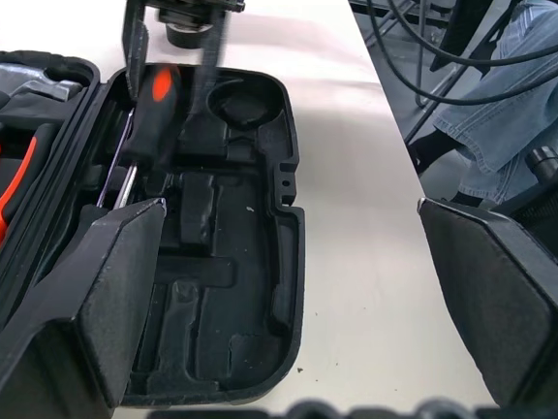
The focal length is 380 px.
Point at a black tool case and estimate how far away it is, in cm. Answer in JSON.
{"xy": [100, 309], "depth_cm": 6.3}
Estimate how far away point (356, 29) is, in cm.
44.2
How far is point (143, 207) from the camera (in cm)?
9.0
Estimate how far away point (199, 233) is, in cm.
21.8
